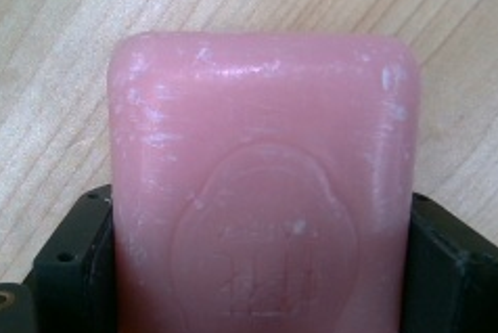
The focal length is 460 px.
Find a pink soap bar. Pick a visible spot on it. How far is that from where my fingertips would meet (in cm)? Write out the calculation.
Where the fingertips would meet: at (245, 219), depth ≈ 11.2 cm
Pink soap bar: at (262, 122), depth ≈ 6.3 cm
Ahead = object depth - fingertip depth = 6.3 - 11.2 = -4.9 cm
Right of the fingertips ≈ -0.2 cm
Down from the fingertips ≈ -1.4 cm
Total distance = √(ahead² + right² + down²) = √((-4.9)² + (-0.2)² + (-1.4)²) = 5.1 cm
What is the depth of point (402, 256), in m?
0.072
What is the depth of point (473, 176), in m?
0.102
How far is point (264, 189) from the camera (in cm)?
6.5
